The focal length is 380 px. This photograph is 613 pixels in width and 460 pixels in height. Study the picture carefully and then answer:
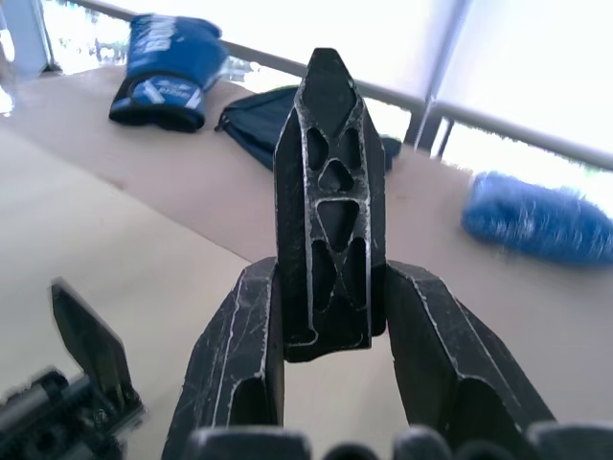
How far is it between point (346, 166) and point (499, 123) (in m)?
0.730

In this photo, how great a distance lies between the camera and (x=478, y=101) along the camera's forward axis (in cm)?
70.9

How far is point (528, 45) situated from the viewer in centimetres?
63.7

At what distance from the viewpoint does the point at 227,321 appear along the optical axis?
68 millimetres

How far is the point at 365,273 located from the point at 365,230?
1.0 centimetres

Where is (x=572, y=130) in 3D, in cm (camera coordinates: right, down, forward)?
(45.9, -17.4, 65.8)

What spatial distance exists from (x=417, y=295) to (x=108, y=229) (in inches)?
14.01

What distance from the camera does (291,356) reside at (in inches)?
3.40

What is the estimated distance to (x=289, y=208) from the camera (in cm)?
8.8

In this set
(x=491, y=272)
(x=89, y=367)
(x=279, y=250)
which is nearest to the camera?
(x=279, y=250)

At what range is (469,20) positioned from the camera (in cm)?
66.2

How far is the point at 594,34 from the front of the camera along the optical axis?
23.40 inches

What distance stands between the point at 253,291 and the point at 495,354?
0.045 m

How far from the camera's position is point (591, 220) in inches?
15.75

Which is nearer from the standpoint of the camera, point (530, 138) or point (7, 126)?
point (7, 126)

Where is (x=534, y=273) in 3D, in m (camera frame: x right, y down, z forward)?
(0.247, 0.048, 0.414)

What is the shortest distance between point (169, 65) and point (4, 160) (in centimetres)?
27.1

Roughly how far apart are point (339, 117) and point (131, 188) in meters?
0.390

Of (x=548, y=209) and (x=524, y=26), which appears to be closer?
(x=548, y=209)

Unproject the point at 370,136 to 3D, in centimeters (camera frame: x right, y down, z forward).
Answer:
(1.4, -2.2, 9.1)

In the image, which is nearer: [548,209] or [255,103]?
[548,209]

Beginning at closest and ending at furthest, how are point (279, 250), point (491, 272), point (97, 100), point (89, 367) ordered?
point (279, 250) < point (89, 367) < point (491, 272) < point (97, 100)

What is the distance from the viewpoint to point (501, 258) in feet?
1.401
